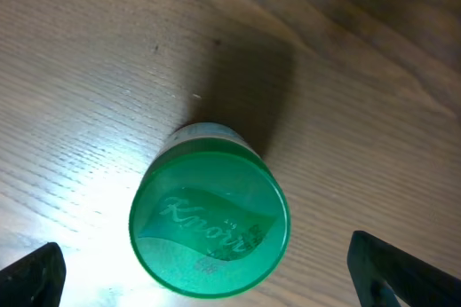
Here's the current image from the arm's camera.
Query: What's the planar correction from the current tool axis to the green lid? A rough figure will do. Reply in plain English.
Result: Go 5 mm right and 1 mm up.
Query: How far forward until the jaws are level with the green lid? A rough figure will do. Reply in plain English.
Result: It's 21 mm.
